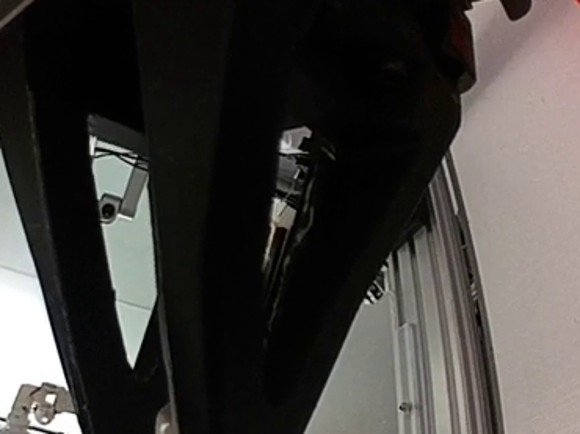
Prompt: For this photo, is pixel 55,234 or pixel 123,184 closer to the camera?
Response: pixel 55,234

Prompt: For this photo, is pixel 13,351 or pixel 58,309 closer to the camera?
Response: pixel 58,309

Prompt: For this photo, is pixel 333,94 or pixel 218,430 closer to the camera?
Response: pixel 218,430

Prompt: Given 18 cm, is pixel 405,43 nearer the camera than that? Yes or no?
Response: yes

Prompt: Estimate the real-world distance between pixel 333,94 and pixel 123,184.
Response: 88.4 cm

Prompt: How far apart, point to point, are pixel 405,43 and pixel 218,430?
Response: 6.3 cm

